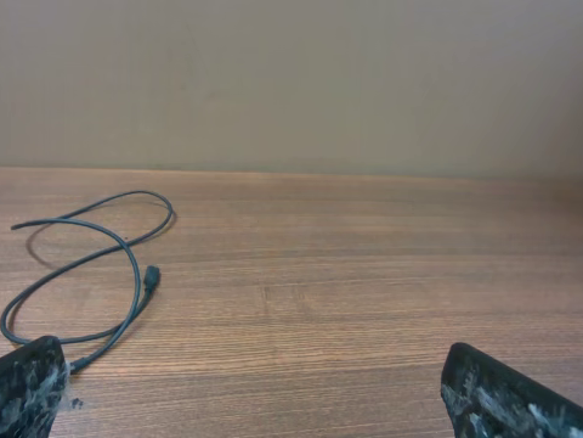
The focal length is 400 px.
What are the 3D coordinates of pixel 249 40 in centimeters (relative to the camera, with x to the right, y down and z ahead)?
(-5.9, -24.7, 54.3)

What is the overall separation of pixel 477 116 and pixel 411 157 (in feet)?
0.403

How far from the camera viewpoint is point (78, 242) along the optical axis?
408 mm

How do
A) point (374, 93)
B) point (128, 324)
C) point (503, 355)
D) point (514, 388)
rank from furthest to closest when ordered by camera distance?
1. point (374, 93)
2. point (503, 355)
3. point (128, 324)
4. point (514, 388)

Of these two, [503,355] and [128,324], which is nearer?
[128,324]

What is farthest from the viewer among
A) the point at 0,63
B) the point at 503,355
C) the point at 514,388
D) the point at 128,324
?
the point at 0,63

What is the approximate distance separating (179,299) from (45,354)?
28.1cm

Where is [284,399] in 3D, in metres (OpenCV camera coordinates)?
(-0.005, 0.130, 0.283)

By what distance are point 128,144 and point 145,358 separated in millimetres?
383

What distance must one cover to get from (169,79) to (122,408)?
17.31 inches

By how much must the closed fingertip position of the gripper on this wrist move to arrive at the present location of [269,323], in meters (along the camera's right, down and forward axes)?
(-0.012, 0.058, 0.252)

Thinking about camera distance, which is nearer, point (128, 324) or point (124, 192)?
point (128, 324)

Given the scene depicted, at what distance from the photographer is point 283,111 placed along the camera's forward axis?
60.3 cm

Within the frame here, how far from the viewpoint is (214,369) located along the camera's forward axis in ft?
0.969

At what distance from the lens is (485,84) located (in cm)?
64.4

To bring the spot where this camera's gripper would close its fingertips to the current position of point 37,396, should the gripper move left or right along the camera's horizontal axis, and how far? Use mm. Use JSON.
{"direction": "left", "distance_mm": 46}

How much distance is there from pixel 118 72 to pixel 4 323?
0.366 meters

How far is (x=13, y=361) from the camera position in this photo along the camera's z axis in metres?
0.072

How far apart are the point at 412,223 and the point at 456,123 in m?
0.233

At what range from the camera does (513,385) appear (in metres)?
0.075

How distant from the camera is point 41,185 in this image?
0.506 meters

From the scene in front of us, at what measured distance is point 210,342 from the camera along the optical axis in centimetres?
31.8

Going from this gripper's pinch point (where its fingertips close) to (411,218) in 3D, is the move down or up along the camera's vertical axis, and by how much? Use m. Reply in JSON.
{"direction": "up", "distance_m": 0.035}

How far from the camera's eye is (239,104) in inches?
22.99

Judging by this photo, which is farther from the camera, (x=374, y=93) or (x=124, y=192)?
(x=374, y=93)

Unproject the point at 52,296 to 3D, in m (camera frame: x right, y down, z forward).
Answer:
(-0.214, 0.069, 0.336)

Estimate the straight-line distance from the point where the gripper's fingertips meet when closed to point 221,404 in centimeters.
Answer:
20.5
